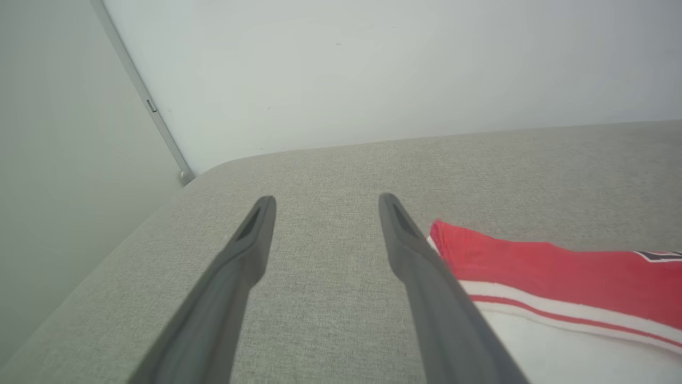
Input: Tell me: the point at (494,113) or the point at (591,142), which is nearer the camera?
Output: The point at (591,142).
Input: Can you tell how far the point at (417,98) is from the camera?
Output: 59.7 centimeters.
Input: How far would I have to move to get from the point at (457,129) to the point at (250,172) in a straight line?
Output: 47.7 centimeters.
